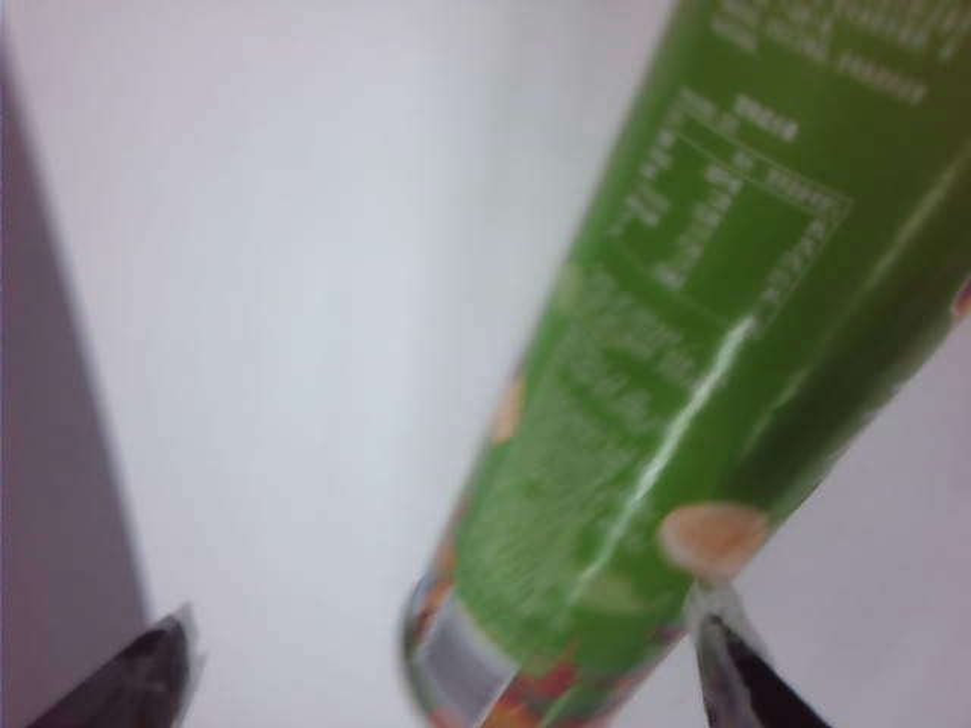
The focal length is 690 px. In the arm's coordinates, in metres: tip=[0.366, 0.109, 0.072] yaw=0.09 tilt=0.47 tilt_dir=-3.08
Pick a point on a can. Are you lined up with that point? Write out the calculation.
Can: pixel (766, 266)
Where the gripper would land: (575, 431)
Offset right in the image ≈ 0.027 m
Offset up in the image ≈ 0.039 m
Image right, in the arm's axes = (cos(yaw), sin(yaw)) = (cos(0.09), sin(0.09)) = (0.996, 0.090)
Image up, in the arm's axes = (-sin(yaw), cos(yaw)) = (-0.090, 0.996)
Move = offset right × image right + offset up × image up = 0.027 × (0.996, 0.090) + 0.039 × (-0.090, 0.996) = (0.023, 0.041) m
Goal = tip + move = (0.366, 0.109) + (0.023, 0.041) = (0.389, 0.150) m
Length of the move = √(0.023² + 0.041²) = 0.047 m
Lined up (within 0.02 m)? 0.047 ≥ 0.02, so no
